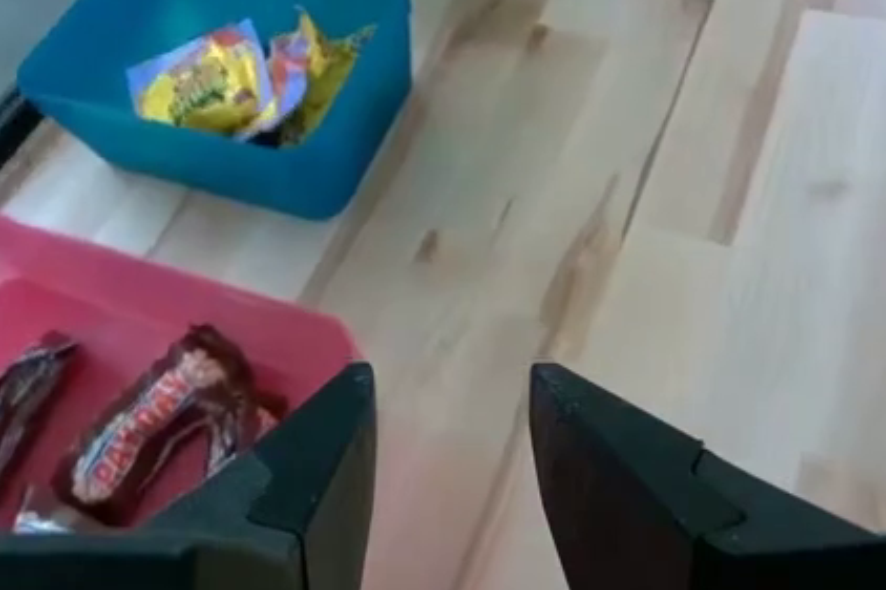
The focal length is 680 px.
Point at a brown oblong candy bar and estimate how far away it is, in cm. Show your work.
Pixel: (192, 385)
Opposite edges: (76, 506), (233, 343)
Span in the image = √((233 - 76)² + (506 - 343)²) = 226 px
Actual span ≈ 9.1 cm
Distance = focal length · actual span / span in the image = 680 · 9.1 / 226 = 27.4 cm
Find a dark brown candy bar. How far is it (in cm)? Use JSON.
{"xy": [5, 420], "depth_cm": 30.4}
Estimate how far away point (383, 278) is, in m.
0.325
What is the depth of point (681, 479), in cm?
6.7
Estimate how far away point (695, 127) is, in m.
0.330
